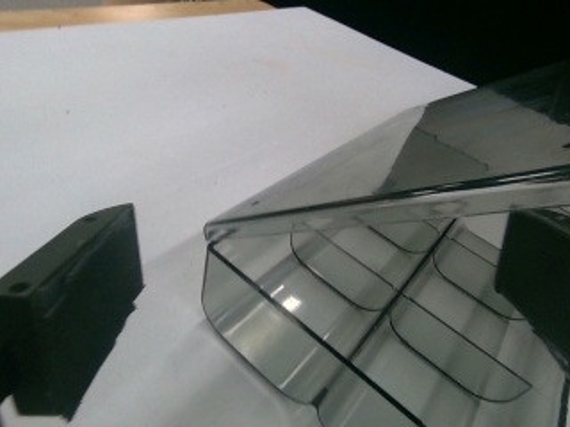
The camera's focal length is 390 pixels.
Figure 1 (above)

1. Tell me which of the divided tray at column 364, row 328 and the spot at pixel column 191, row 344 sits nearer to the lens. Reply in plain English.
The spot at pixel column 191, row 344 is closest.
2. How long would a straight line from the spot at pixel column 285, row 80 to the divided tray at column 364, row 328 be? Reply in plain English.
~27.9 centimetres
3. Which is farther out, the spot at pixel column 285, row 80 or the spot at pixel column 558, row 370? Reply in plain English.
The spot at pixel column 285, row 80 is the farther one.
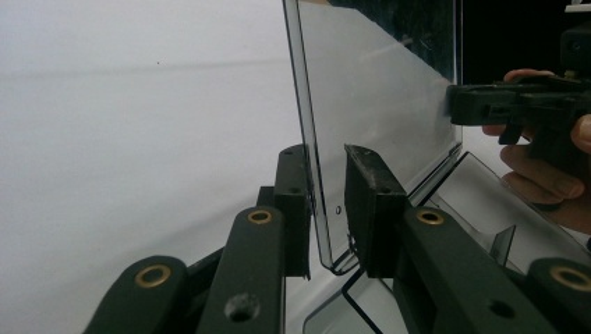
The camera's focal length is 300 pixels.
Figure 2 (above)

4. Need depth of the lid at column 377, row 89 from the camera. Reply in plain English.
Approximately 14.2 centimetres.
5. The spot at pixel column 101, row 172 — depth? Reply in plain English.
That's 14.2 centimetres.
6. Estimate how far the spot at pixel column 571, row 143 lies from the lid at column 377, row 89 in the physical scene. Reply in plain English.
About 18.4 centimetres.
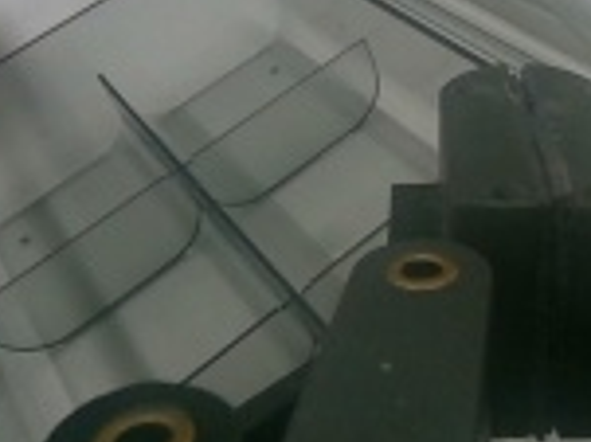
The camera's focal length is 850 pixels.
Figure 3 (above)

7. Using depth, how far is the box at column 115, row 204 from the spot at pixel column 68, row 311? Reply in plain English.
approx 3.6 centimetres
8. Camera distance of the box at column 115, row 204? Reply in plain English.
Looks like 25.6 centimetres.
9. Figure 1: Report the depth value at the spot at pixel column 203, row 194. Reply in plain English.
It's roughly 22.9 centimetres from the lens.
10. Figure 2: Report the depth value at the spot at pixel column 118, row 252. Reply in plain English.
I'd estimate 12.1 centimetres.
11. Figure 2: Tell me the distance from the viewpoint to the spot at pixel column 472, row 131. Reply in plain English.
Around 40.7 centimetres.
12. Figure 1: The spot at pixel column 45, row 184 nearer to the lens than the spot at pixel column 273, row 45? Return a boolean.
true
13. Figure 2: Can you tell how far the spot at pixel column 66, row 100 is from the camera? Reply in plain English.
Estimated at 16.1 centimetres.
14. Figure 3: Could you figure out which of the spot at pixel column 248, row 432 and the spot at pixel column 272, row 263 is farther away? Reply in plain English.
The spot at pixel column 272, row 263 is deeper.
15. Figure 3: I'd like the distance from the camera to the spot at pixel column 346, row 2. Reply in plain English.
Roughly 21.9 centimetres.
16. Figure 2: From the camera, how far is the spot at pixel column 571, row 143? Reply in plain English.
I'd say 22.1 centimetres.
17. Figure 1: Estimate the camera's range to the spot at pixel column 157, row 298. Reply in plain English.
Somewhere near 16.9 centimetres.
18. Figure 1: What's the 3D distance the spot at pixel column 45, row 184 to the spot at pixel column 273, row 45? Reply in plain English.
Approximately 33.2 centimetres.
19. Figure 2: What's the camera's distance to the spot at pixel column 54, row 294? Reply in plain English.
About 10.4 centimetres from the camera.
